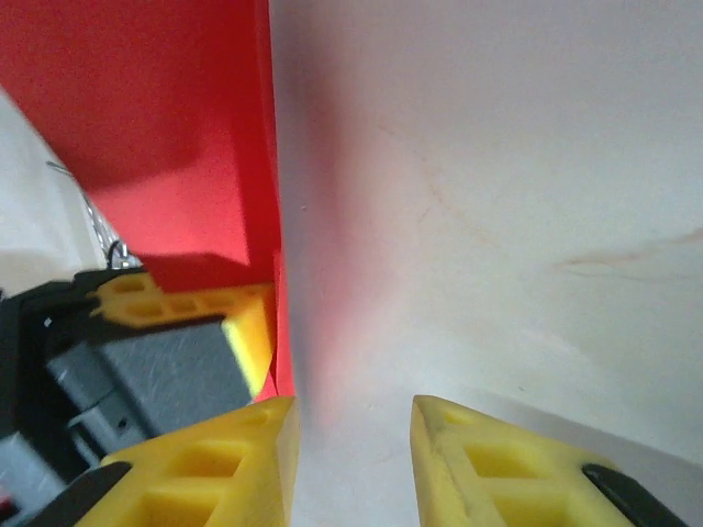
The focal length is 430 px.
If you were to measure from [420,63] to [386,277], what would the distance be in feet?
0.209

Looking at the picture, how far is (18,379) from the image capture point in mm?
107

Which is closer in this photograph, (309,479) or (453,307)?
(453,307)

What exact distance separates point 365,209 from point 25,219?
2.013 feet

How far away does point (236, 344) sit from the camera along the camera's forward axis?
0.139 meters

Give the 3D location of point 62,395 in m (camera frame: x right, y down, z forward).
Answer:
(-0.083, 0.038, 0.124)

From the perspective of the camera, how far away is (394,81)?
0.116m

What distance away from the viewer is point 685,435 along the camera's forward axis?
8.4cm

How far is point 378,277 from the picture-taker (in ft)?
0.468

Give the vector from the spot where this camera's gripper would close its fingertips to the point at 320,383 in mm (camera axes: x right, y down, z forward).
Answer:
(-14, 20, 98)

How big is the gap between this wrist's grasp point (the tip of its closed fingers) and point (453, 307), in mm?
44

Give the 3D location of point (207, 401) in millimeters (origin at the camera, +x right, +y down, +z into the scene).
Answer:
(-46, 45, 140)

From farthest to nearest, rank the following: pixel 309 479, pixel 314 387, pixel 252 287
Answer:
pixel 309 479 > pixel 314 387 > pixel 252 287

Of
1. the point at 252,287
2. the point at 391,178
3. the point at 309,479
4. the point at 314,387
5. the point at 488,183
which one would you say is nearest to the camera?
the point at 488,183

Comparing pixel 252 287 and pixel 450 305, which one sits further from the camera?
pixel 252 287

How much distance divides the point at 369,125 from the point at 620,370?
0.294ft

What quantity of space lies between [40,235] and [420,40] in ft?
2.114

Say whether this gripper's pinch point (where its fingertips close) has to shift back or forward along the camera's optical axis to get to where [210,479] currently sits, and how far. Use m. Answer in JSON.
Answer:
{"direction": "back", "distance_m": 0.033}

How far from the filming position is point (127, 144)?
0.123m

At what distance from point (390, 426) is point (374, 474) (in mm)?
33

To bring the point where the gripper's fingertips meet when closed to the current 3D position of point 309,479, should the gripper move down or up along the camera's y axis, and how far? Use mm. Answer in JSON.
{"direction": "down", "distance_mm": 82}

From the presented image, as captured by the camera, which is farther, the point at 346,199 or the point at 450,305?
the point at 346,199

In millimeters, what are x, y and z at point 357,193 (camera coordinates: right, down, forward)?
(3, -23, 140)

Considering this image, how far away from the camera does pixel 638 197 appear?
7.9 centimetres

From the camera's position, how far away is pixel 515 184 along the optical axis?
0.320ft

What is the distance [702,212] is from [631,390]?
0.039m

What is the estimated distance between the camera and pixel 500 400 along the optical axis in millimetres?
117
